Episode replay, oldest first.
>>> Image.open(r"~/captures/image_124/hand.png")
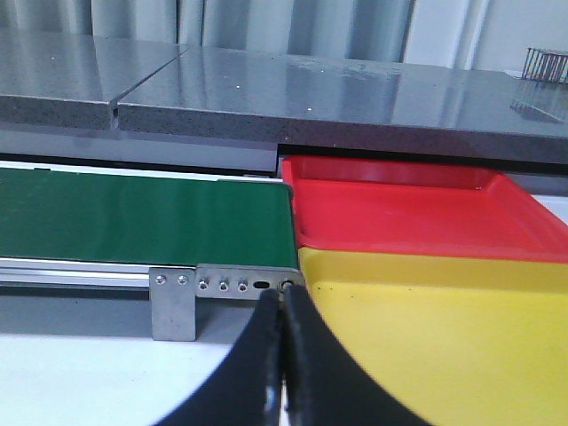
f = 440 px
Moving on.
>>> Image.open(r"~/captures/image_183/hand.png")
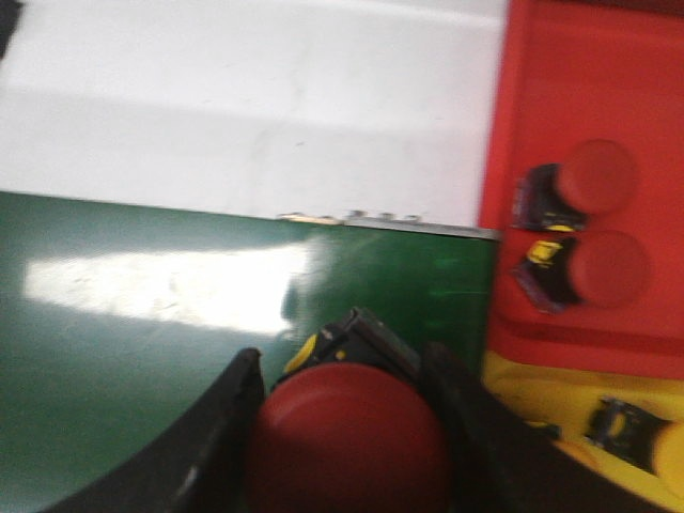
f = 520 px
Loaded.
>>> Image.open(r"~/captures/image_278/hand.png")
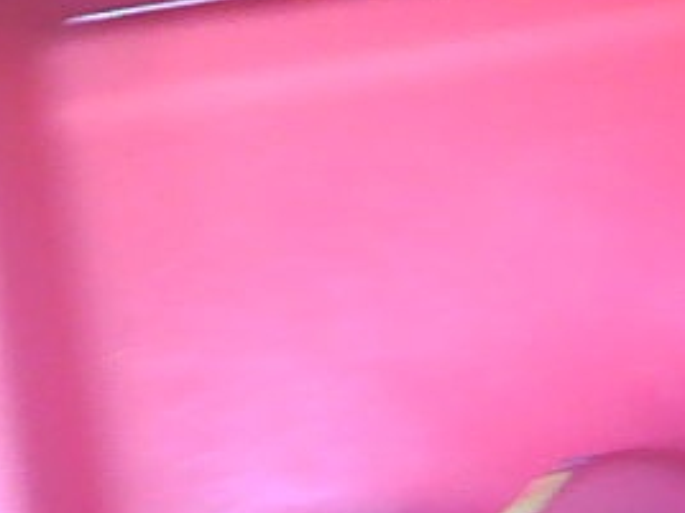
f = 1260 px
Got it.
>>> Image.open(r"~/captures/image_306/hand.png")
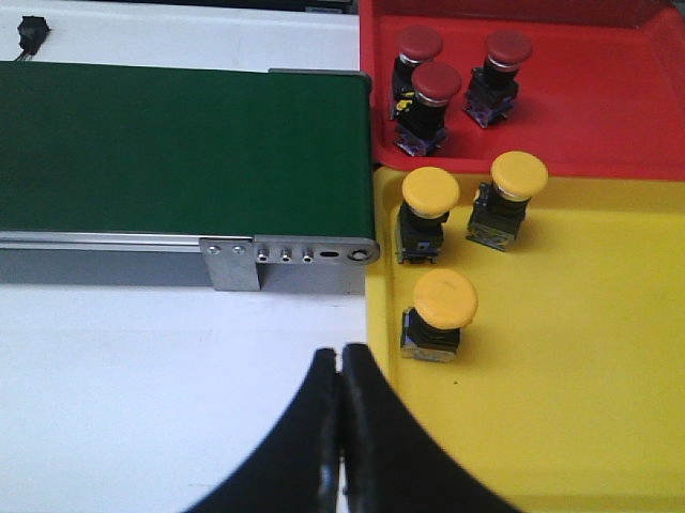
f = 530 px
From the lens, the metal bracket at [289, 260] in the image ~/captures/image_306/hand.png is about 0.337 m away.
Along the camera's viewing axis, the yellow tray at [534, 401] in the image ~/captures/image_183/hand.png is 0.311 m out.
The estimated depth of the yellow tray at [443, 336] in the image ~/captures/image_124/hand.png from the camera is 0.369 m.
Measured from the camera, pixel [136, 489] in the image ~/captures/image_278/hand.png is 0.258 m away.
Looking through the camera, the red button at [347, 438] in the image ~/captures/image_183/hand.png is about 0.085 m away.
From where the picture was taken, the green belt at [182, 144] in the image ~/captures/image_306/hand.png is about 0.362 m away.
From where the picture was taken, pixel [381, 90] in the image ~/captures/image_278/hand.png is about 0.279 m away.
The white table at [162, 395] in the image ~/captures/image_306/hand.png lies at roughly 0.342 m from the camera.
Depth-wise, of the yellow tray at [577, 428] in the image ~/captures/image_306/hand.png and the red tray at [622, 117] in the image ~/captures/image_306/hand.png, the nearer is the yellow tray.
